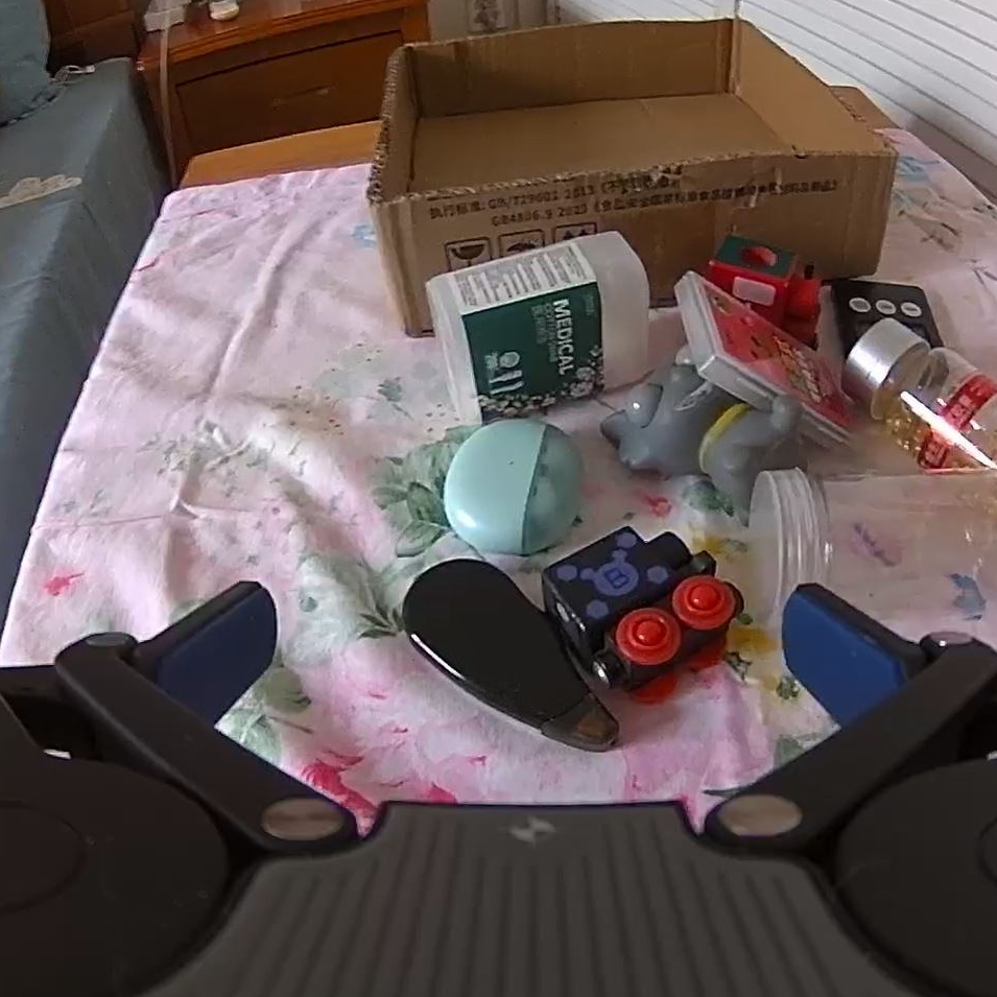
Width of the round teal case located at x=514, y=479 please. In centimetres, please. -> About 5 centimetres.
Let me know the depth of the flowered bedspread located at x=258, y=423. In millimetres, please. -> About 338 millimetres.
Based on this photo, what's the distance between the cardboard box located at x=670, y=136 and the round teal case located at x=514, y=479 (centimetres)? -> About 31 centimetres.
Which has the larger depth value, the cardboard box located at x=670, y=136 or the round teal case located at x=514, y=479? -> The cardboard box.
